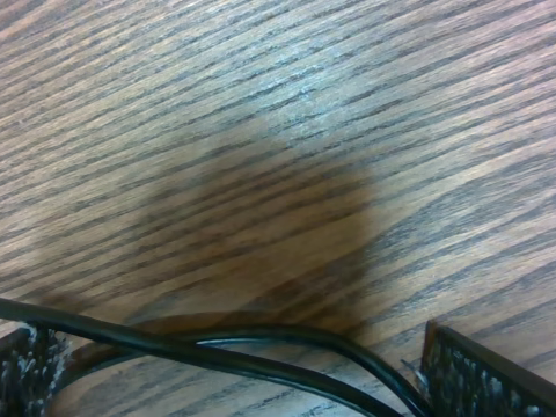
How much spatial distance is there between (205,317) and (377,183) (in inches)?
2.26

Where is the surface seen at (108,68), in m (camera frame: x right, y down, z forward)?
(-0.045, -0.037, 0.096)

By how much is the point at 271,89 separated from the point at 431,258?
5.9 cm

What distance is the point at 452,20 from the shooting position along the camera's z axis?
0.094 m

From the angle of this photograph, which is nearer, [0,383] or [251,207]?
[0,383]

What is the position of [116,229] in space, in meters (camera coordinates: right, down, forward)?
(-0.044, 0.006, 0.099)

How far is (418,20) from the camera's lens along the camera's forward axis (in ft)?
0.310

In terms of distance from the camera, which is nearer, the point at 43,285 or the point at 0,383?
the point at 0,383

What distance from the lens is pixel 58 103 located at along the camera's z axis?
97 mm

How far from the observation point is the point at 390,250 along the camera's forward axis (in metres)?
0.099

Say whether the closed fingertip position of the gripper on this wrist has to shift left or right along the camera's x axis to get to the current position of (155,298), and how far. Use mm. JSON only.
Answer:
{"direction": "left", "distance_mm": 25}

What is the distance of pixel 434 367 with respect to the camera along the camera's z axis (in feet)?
0.310

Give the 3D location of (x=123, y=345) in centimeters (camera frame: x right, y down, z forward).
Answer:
(-4.2, 3.7, 9.9)

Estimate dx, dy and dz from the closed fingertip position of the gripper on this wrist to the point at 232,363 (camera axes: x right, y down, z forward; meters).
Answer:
(-0.004, 0.007, 0.005)

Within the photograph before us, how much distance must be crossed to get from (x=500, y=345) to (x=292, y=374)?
2.11 inches

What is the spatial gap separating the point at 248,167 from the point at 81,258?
0.174 ft

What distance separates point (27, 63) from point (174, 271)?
7.0cm

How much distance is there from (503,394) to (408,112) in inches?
2.49

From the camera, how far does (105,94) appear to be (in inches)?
3.81

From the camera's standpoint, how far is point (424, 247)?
0.324ft

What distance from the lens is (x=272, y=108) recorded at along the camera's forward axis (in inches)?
3.80

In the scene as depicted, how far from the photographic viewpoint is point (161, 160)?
0.098 meters

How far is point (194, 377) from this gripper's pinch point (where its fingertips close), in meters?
0.021

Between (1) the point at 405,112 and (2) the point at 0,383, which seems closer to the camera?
(2) the point at 0,383
